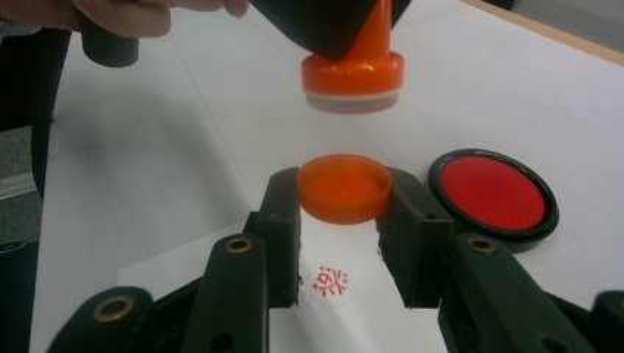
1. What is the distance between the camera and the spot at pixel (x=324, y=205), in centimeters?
8.5
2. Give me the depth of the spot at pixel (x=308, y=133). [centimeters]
22.9
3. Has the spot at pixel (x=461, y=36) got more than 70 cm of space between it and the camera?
nope
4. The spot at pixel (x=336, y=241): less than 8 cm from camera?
nope
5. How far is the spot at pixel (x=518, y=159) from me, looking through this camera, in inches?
8.5
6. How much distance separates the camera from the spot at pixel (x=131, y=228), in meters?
0.168
